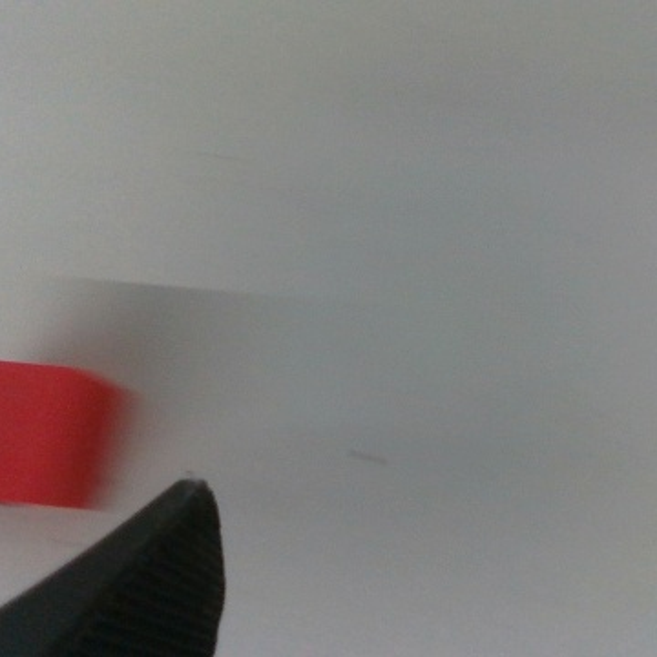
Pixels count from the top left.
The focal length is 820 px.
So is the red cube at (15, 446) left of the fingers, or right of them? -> Left.
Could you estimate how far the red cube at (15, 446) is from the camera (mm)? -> 284 mm.
